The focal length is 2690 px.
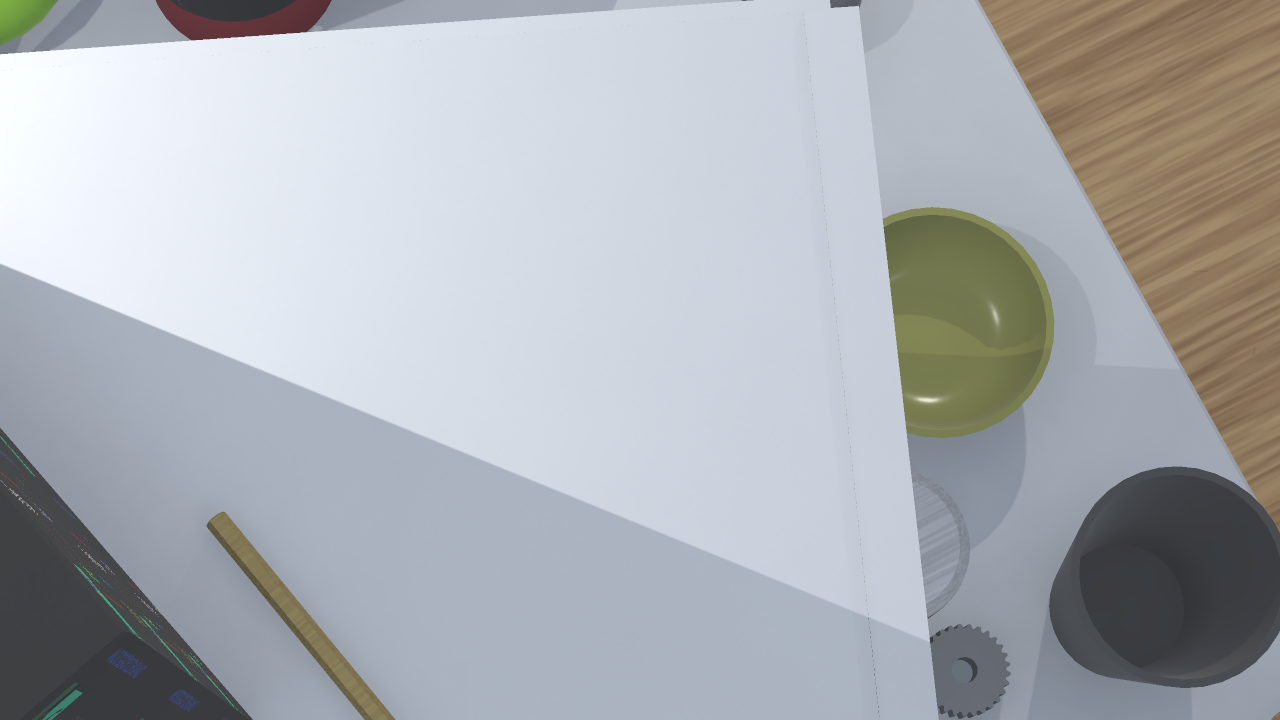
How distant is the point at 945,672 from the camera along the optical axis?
3.303 ft

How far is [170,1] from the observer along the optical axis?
1.017 meters

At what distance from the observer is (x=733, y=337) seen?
0.627 meters

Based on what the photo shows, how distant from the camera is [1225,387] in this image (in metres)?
1.983

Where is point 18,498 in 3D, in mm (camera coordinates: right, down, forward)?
(-96, 21, 415)

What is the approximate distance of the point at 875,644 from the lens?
613mm

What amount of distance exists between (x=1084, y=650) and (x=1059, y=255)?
169mm

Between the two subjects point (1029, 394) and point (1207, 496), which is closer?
point (1207, 496)

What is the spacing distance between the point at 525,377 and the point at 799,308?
2.60 inches

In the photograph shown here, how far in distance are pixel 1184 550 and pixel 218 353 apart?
49.3cm

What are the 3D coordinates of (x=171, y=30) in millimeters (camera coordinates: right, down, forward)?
(-184, -129, 1056)

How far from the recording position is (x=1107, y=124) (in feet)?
6.628

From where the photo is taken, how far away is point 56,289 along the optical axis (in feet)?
2.039

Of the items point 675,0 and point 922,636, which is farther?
point 675,0

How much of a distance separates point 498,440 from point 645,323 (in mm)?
44

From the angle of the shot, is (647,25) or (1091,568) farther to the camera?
(1091,568)

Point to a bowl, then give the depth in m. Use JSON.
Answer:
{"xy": [964, 320], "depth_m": 1.042}

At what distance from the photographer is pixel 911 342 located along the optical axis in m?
1.039
